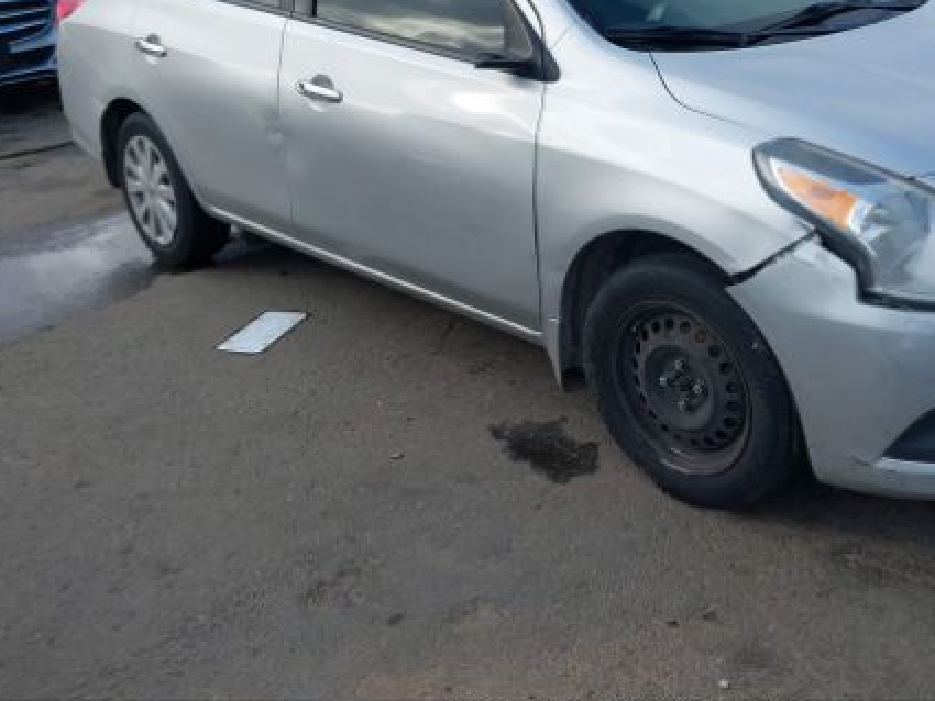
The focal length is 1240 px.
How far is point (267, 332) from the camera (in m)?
4.625
